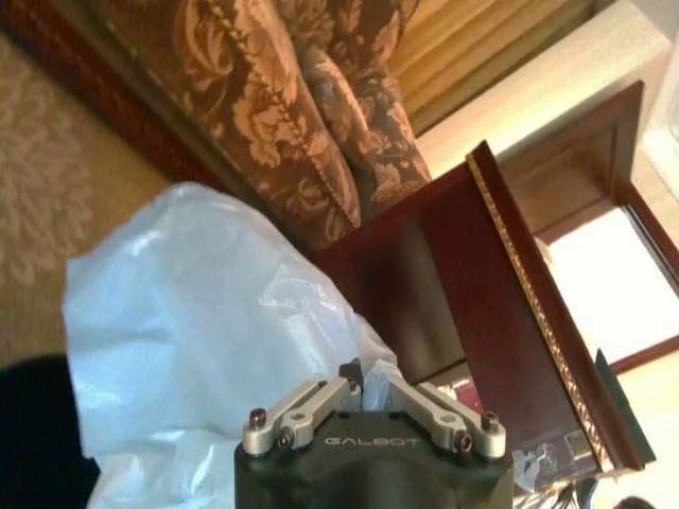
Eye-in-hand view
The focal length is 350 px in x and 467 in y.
the spot at pixel (x=74, y=247) depth value (millimeters) = 714
nearer to lens (the spot at pixel (x=535, y=126) / the spot at pixel (x=346, y=266)) = spot at pixel (x=346, y=266)
depth reading for the spot at pixel (x=365, y=53) (millimeters) = 1578
distance from camera to the spot at pixel (x=500, y=95) (millimeters) = 2555
depth reading for the spot at pixel (x=613, y=469) (millimeters) = 468
